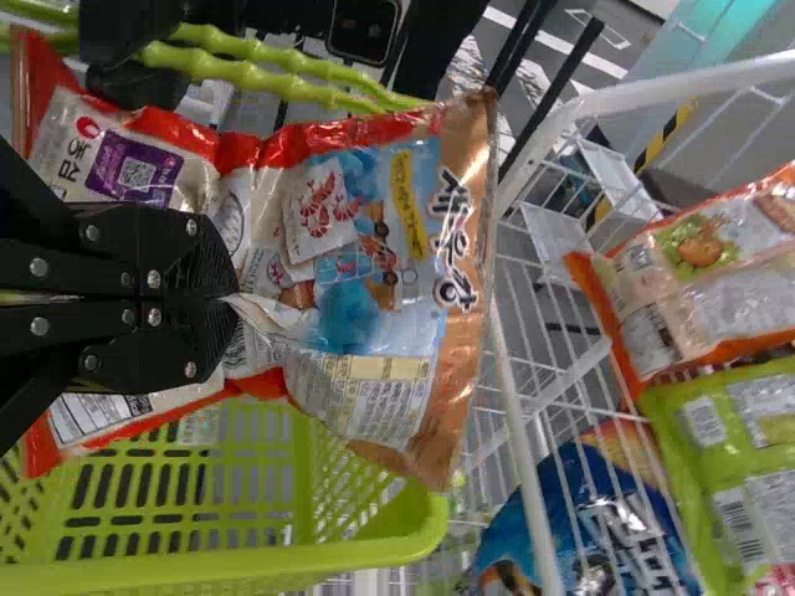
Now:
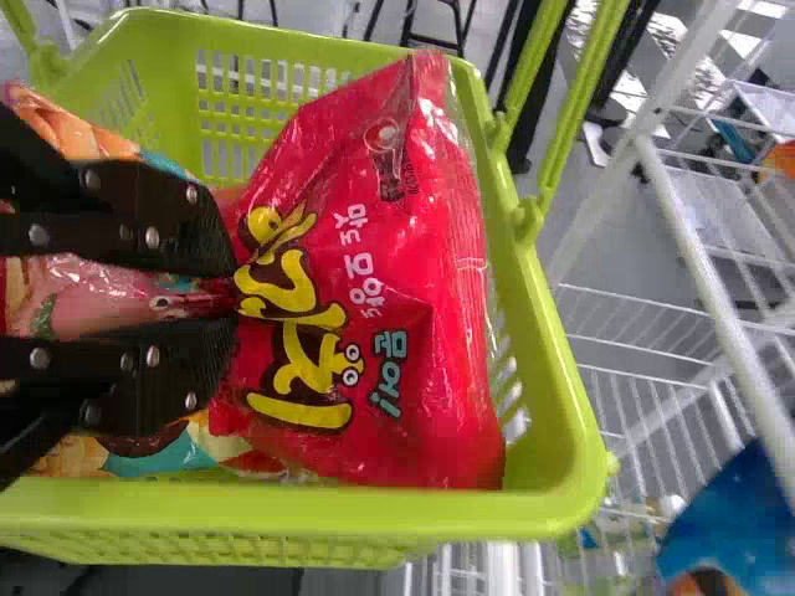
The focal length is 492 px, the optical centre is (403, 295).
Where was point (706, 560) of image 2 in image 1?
[505, 555]
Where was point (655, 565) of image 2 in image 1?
[473, 561]
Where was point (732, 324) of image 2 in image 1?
[515, 400]
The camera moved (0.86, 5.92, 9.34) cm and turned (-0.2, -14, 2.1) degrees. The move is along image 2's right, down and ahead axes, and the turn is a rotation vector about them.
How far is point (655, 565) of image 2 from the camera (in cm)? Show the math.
Same point in image 1: (473, 561)
Lens distortion: small
Corrected for the turn = (473, 561) rotated by (0.2, 14, -2.1) degrees = (613, 572)
Shift in x = 613 − 655 = -42 px
Pixels from centre = 613 − 403 = 210 px
Depth = (focal length × move right − pixels from centre × move ahead) / shift = (492 × 0.86 − 210 × 9.34) / (-42) = (423.12 − 1961.4) / (-42) = -1538.28 / (-42) = 36.6 cm
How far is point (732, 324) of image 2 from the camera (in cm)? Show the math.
Same point in image 1: (515, 400)
Lens distortion: small
Corrected for the turn = (515, 400) rotated by (0.2, 14, -2.1) degrees = (656, 401)
Shift in y = 401 − 324 = 77 px
Pixels from centre = 401 − 295 = 106 px
Depth = (focal length × move down − pixels from centre × move ahead) / shift = (492 × 5.92 − 106 × 9.34) / 77 = (2912.64 − 990.04) / 77 = 1922.6 / 77 = 25.0 cm
